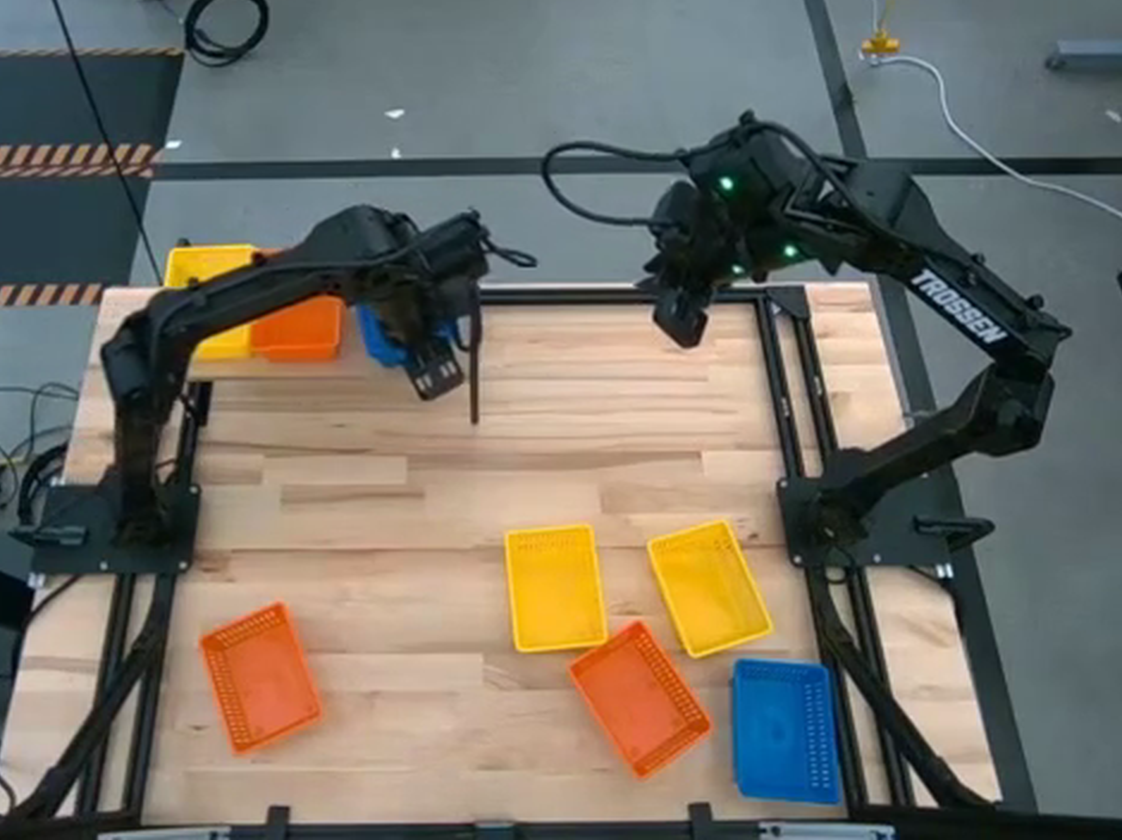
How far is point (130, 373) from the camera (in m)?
0.707
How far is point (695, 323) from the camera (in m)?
0.714
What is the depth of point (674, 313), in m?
0.700
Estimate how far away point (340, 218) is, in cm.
70.5
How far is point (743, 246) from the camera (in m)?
0.677
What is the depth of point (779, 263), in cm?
66.8
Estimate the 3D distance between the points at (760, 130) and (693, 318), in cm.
17.6
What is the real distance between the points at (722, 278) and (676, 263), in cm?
8.8
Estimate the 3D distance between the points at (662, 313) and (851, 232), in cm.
17.2
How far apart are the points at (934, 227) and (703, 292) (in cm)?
20.3
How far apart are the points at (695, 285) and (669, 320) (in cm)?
5.6
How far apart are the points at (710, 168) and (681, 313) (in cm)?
13.7
